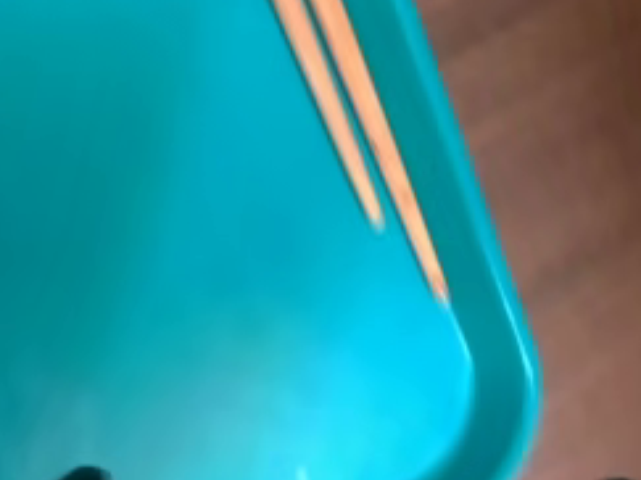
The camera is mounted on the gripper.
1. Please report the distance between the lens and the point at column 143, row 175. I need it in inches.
Approximately 8.7 in.
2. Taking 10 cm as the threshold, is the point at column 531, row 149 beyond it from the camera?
yes
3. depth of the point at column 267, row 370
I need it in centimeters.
Somewhere near 24.7 cm.
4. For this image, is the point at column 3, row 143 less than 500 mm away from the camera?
yes
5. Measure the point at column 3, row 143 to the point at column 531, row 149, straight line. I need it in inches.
Close to 5.8 in.
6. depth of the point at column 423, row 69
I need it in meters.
0.222 m from the camera.
